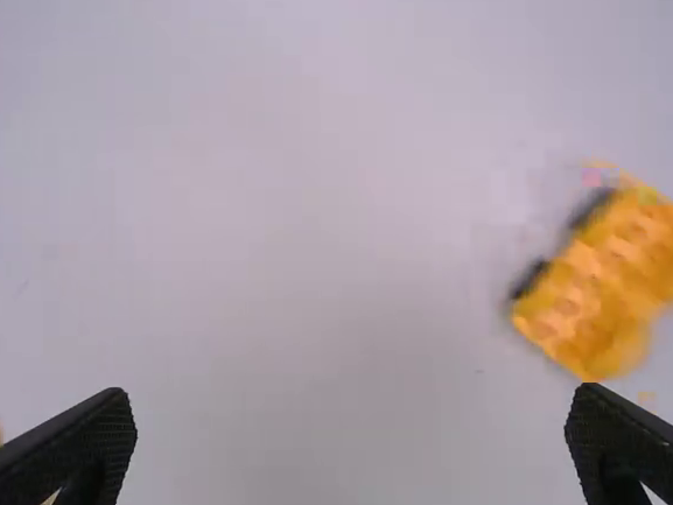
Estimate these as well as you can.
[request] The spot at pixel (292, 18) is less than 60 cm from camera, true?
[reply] Yes.
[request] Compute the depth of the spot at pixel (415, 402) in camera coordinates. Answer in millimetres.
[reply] 250 mm.
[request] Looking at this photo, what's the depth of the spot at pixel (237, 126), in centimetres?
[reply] 27.6 cm.
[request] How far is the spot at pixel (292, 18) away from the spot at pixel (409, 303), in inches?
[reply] 7.2 in.
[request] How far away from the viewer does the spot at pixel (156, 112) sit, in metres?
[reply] 0.288 m.
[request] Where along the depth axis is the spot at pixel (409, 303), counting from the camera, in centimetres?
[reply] 25.2 cm.
